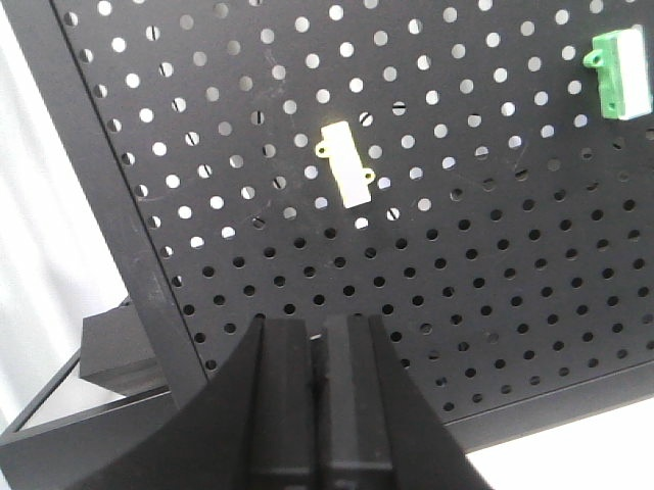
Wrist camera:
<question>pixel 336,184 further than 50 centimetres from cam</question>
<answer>No.</answer>
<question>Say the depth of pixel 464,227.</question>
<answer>It's about 24.2 centimetres away.</answer>
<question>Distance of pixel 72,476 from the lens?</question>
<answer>I'd estimate 29.5 centimetres.</answer>
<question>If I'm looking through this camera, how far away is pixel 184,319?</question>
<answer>It's roughly 24.3 centimetres from the lens.</answer>
